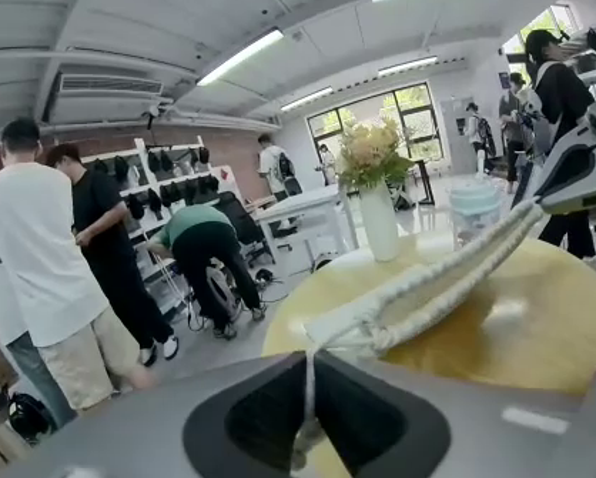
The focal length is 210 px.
Please give distance of the spot at (201, 110) from the spot at (320, 207).
(A) 4.2 meters (B) 6.7 meters (C) 10.5 meters (D) 2.7 meters
(A)
Of the two, the spot at (297, 143) and the spot at (320, 207), which is closest to the camera?
(A) the spot at (320, 207) (B) the spot at (297, 143)
(A)
I'd like the distance from the camera to the spot at (395, 261).
(A) 0.5 meters (B) 0.3 meters
(A)
What's the spatial distance between the spot at (217, 156) and the spot at (395, 261)?
(A) 7.7 meters (B) 4.7 meters (C) 12.7 meters
(B)
